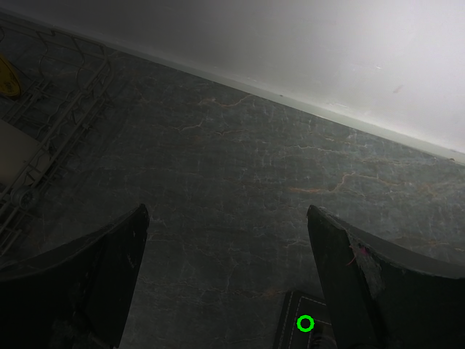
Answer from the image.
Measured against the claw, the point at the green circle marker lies right.
